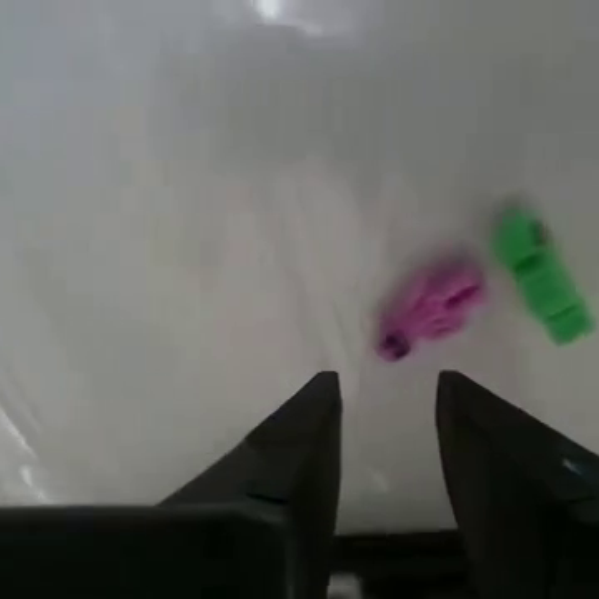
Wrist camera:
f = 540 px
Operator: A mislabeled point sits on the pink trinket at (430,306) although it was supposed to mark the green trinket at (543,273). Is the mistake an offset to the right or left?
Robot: left
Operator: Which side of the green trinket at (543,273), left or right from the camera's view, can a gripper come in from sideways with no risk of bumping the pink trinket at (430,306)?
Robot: right
